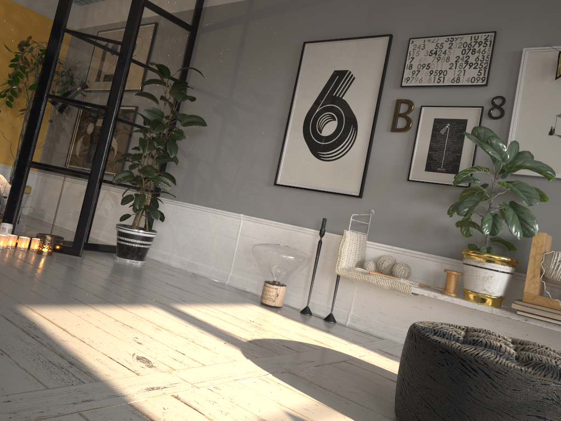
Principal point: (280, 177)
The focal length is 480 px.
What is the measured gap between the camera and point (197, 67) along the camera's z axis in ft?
16.2

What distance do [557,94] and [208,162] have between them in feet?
9.50

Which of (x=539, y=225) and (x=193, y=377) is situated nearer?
(x=193, y=377)

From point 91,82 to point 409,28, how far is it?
2.53 m

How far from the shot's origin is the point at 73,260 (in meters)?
3.67

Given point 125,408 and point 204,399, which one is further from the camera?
point 204,399

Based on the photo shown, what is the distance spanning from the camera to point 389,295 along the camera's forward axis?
10.6 feet

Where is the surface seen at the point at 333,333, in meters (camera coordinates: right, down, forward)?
(0.32, 0.96, 2.97)

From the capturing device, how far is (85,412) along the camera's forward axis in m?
1.30

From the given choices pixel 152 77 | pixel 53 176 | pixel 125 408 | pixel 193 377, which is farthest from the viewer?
pixel 152 77

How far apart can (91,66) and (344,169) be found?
2.22 meters

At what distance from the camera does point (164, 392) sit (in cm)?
154

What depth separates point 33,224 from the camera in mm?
3820

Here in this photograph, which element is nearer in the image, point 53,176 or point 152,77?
point 53,176

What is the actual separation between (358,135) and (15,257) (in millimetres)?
2542

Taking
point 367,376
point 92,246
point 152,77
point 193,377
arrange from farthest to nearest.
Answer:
point 152,77, point 92,246, point 367,376, point 193,377

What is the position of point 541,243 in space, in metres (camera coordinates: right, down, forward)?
(1.35, 0.34, 2.51)

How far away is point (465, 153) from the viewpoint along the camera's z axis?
10.1 feet

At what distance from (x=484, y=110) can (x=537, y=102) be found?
0.31 metres

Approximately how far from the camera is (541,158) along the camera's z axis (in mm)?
2811

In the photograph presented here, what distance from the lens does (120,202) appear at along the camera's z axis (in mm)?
4567

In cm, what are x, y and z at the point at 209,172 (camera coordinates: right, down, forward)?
(-67, -5, 452)

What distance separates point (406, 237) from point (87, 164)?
2.53 metres
